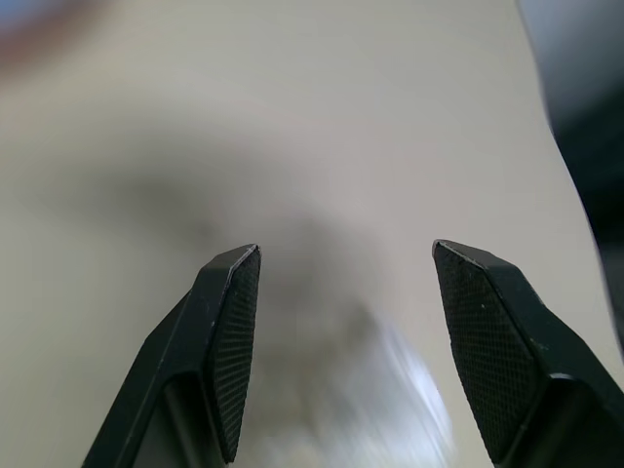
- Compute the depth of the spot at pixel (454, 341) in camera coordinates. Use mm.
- I'd estimate 90 millimetres.
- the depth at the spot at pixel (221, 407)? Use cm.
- Approximately 6.5 centimetres.
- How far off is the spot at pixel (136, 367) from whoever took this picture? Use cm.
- I'd say 6.1 centimetres.
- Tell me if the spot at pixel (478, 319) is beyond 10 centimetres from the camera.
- no
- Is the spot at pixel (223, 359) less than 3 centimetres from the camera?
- no
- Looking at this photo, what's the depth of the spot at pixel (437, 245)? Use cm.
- 10.2 centimetres or so.
